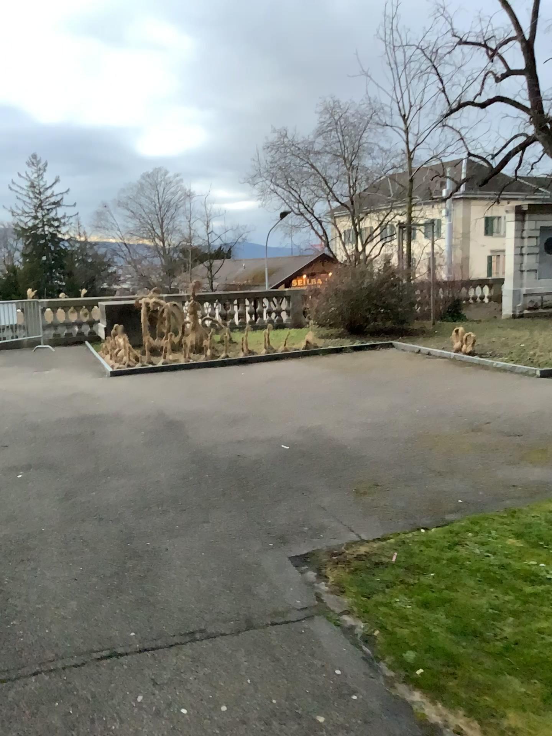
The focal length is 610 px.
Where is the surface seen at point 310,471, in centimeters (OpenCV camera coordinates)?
(26, 81, 445)

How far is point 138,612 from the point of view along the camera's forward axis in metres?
2.69

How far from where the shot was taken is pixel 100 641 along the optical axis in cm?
249

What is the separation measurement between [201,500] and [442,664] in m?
2.01

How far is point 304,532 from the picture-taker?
3.47 meters

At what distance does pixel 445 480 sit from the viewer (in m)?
4.18

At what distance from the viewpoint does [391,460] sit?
464 cm

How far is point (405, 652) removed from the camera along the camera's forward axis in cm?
236

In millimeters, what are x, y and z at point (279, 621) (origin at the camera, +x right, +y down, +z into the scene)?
(17, 1114, 2613)

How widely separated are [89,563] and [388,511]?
1.74 m

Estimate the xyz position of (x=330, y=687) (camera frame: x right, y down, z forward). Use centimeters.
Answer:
(20, 118, 221)

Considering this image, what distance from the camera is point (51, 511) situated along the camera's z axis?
3803 millimetres

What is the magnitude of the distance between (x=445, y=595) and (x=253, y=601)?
863 millimetres

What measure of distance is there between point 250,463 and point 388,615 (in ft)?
7.19

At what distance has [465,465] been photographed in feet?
14.5

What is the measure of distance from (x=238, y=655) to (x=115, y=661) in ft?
1.56

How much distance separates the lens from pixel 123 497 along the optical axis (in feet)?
13.1
